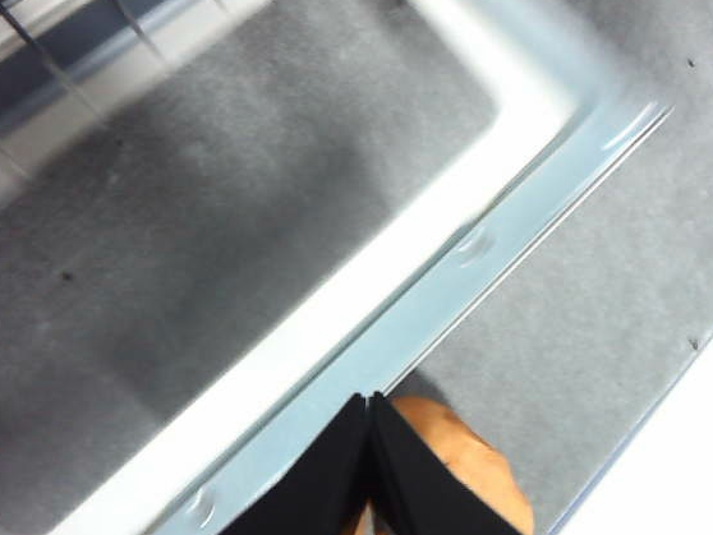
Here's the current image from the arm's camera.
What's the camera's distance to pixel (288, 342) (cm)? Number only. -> 26.3
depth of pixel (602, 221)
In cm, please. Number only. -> 31.7
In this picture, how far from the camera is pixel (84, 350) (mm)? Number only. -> 239
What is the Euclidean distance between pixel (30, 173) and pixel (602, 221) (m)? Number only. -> 0.277
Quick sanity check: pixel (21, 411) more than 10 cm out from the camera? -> yes
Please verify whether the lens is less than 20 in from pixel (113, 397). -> yes
